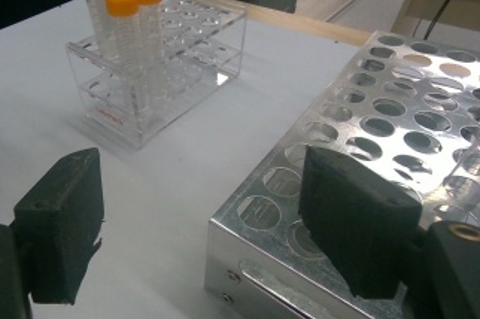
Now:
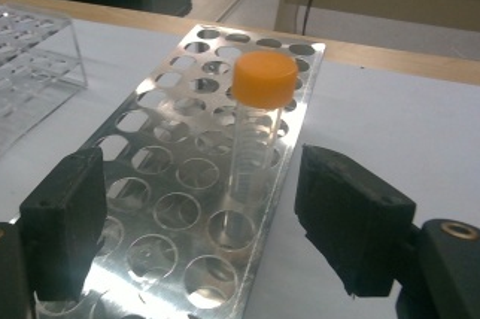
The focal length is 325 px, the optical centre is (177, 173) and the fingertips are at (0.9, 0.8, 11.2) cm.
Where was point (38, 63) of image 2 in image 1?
[204, 49]
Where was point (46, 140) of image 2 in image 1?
[206, 119]
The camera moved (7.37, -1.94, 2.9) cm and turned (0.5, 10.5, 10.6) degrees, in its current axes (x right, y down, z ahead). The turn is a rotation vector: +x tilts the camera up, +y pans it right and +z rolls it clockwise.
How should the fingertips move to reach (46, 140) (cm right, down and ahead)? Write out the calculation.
In image 1: (206, 119)
Lens distortion: small
Without the rotation = (206, 119) rotated by (-0.5, -10.5, -10.6) degrees = (136, 123)
Parallax in x = 136 − 46 = 90 px
Pixels from centre = 136 − 177 = -41 px
Depth = (focal length × move right − pixels from centre × move ahead) / parallax = (325 × 7.37 − (-41) × 2.9) / 90 = (2395.25 − (-118.9)) / 90 = 2514.15 / 90 = 27.9 cm
Right of the camera = (x − centre x) × depth / focal length = (46 − 177) × 27.9 / 325 = -11.2 cm
Down from the camera = (y − centre y) × depth / focal length = (140 − 173) × 27.9 / 325 = -2.8 cm
From the fingertips = (right, down, depth) − fingertips = (-11.2, -2.8, 27.9) − (0.9, 0.8, 11.2) = (-12.1, -3.6, 16.7) cm
Is that point where the fingertips would close? no
